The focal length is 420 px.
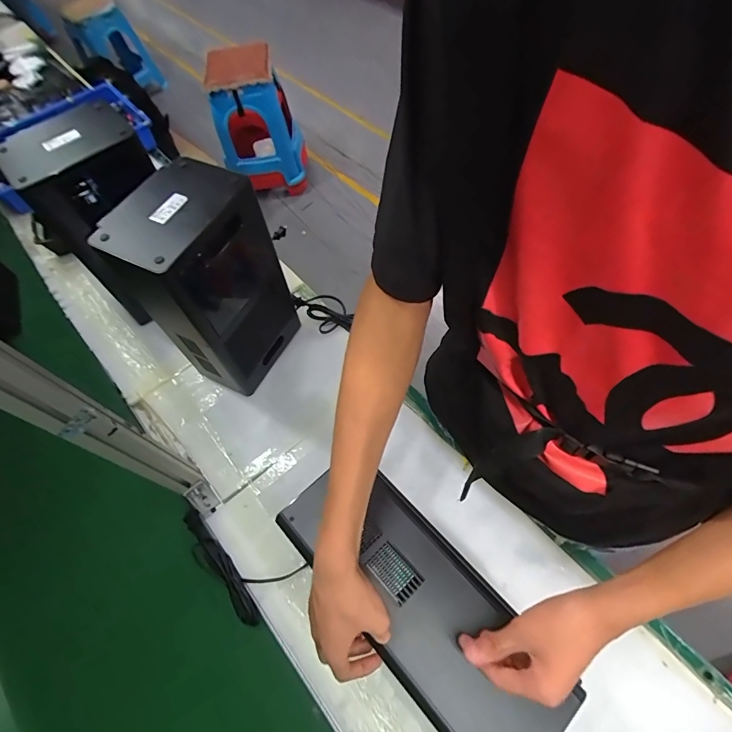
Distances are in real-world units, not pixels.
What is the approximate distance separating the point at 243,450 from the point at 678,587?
635mm

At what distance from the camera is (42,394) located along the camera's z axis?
413 millimetres

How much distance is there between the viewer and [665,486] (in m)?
0.368

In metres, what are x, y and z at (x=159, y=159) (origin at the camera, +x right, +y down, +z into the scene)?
(-0.637, -0.637, 1.308)

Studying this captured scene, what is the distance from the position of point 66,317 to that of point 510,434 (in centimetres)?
94.5

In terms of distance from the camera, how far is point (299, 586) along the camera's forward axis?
2.108ft

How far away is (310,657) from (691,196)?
678 mm

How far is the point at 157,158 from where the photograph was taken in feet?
4.251

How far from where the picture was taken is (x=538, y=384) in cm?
36.2

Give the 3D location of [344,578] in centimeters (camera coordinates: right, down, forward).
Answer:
(-1.9, 19.3, 38.4)

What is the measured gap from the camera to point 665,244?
207 millimetres

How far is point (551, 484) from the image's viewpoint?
0.415 metres

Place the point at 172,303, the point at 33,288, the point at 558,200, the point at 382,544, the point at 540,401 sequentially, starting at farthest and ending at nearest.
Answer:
the point at 33,288, the point at 172,303, the point at 382,544, the point at 540,401, the point at 558,200

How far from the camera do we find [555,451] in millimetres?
400

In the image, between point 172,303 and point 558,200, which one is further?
point 172,303

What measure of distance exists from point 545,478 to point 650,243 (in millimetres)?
267

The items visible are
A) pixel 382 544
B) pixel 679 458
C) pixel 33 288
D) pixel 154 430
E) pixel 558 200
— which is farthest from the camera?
pixel 33 288

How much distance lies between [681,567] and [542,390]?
7.05 inches

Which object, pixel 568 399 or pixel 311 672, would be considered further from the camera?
pixel 311 672

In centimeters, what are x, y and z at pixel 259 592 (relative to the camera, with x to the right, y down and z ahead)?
(-16.4, 34.9, 65.1)

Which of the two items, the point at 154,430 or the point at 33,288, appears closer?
the point at 154,430

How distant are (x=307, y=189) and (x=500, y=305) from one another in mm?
2053

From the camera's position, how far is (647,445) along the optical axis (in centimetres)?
32.8
